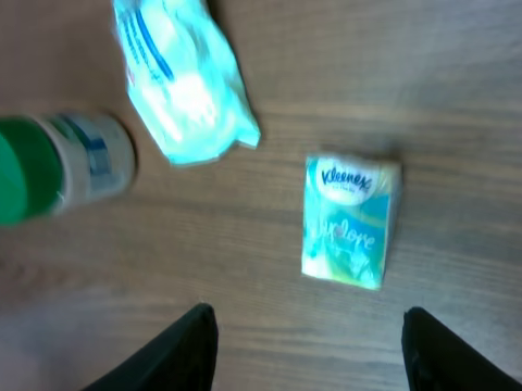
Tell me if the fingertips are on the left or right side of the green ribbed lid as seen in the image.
right
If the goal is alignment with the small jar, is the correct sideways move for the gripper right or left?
left
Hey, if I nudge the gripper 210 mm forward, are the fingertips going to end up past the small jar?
yep
